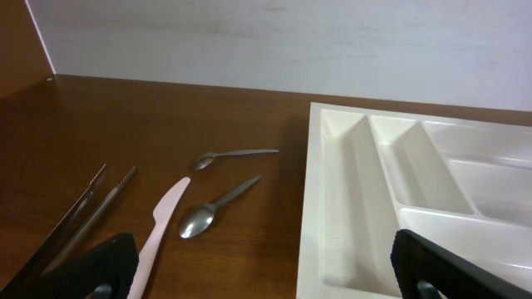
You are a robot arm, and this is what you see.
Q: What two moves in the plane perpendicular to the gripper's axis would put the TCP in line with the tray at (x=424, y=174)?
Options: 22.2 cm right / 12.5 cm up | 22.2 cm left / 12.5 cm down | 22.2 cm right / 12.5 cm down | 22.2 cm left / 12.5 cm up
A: 22.2 cm right / 12.5 cm down
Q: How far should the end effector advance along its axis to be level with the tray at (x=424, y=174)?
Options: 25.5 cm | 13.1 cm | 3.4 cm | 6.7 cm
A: 25.5 cm
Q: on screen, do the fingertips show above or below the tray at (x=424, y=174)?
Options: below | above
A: below
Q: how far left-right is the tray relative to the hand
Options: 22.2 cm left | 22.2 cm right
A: 22.2 cm right
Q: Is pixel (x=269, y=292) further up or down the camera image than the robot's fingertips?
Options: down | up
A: down
